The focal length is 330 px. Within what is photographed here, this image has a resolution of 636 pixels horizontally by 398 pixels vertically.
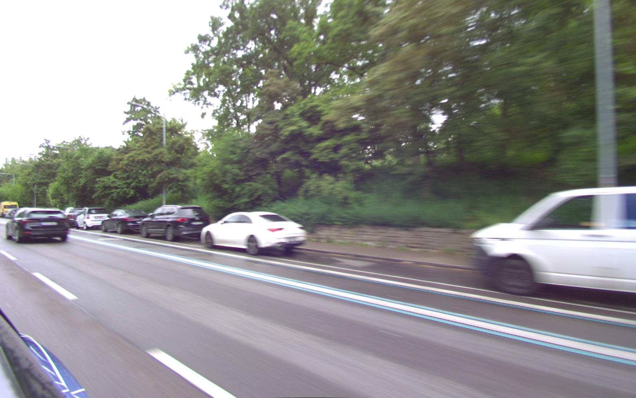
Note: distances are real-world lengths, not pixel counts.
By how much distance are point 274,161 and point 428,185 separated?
10.1 metres

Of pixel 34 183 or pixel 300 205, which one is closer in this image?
pixel 300 205

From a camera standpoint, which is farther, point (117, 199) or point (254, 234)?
point (117, 199)

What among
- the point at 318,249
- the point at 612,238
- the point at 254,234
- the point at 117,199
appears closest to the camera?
the point at 612,238

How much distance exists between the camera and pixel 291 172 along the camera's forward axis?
23019mm

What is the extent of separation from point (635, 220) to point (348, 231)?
9.19m

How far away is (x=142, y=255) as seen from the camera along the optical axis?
34.9 ft

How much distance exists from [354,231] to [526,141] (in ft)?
26.2

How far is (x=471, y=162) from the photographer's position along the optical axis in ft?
50.5

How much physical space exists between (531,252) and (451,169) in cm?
1009

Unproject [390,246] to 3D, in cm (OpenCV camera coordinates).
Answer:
(286, 175, 1219)

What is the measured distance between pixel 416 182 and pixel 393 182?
1166 millimetres

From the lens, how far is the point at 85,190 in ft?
124

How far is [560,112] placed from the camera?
1174cm

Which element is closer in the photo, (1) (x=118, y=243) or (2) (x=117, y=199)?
(1) (x=118, y=243)

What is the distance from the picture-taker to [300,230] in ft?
36.9

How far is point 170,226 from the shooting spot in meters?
15.6

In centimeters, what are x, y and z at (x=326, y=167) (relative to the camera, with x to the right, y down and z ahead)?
(71, -160, 1785)

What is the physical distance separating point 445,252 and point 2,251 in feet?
48.8

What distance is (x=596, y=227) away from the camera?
5418 millimetres

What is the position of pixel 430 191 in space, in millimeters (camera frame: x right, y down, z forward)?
(4480, -232, 12638)

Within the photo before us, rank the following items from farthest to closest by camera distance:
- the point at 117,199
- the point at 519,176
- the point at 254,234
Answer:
the point at 117,199 → the point at 519,176 → the point at 254,234

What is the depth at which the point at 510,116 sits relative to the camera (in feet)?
47.8
